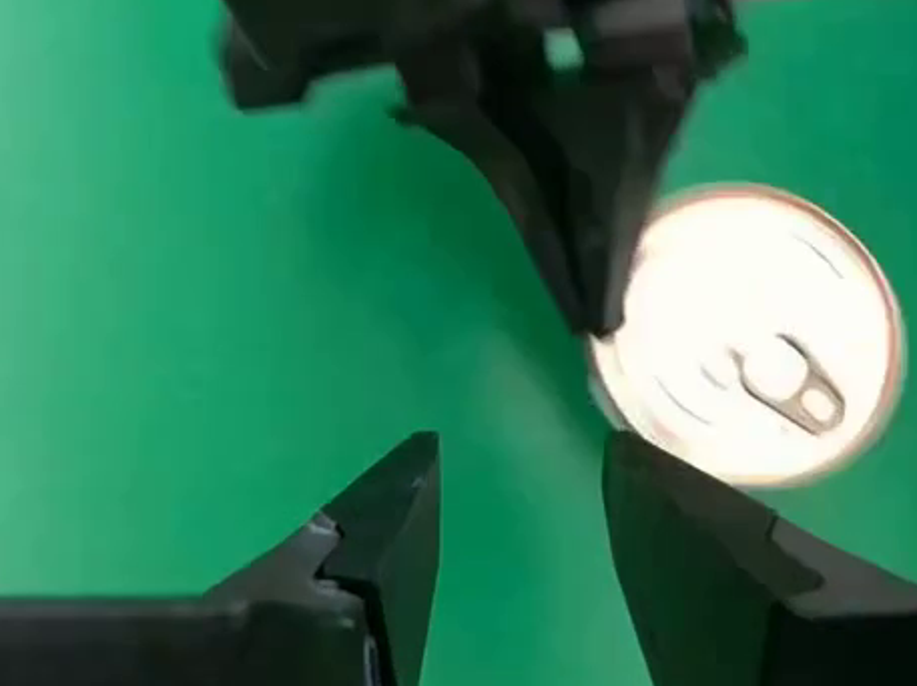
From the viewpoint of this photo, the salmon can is 18.6 cm away.
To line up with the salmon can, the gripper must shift right.
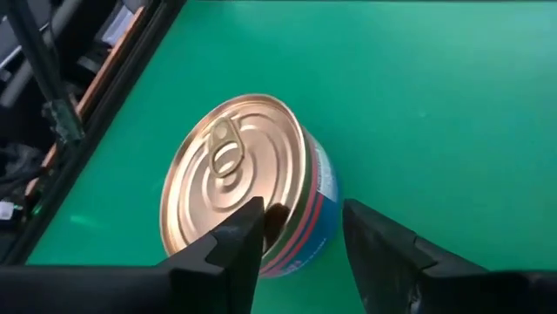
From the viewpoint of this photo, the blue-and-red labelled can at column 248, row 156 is 12.3 cm away.
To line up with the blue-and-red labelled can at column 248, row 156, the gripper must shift left.
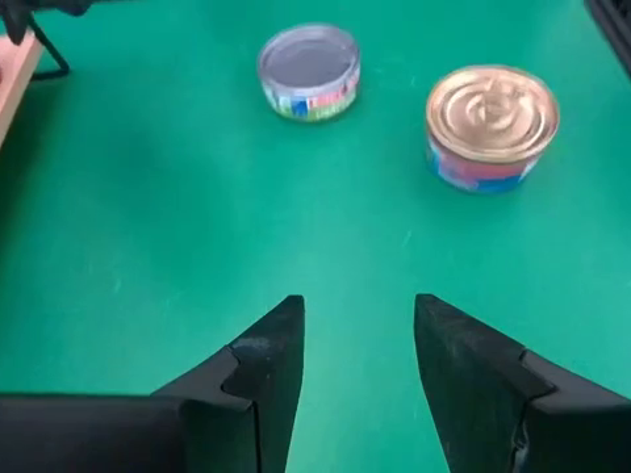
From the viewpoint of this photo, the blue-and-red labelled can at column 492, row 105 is 28.4 cm away.
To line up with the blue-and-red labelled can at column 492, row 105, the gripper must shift right.
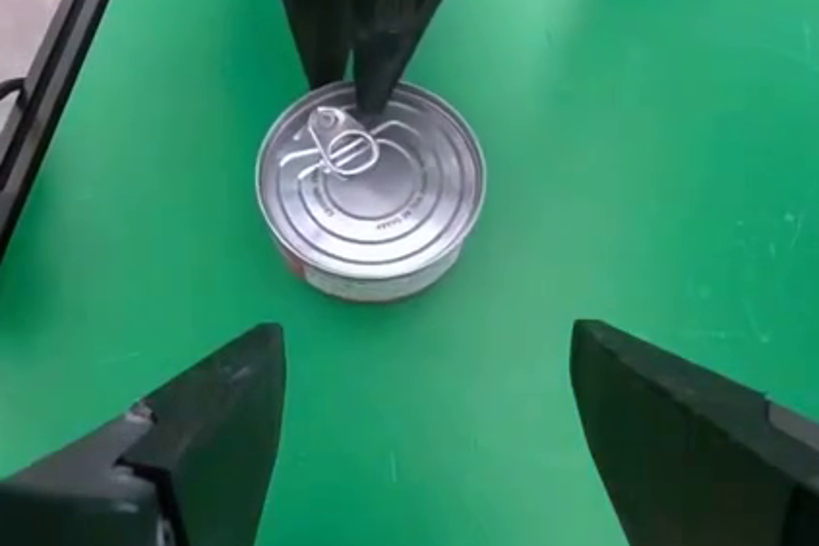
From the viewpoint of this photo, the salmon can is 22.3 cm away.
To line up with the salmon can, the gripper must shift left.
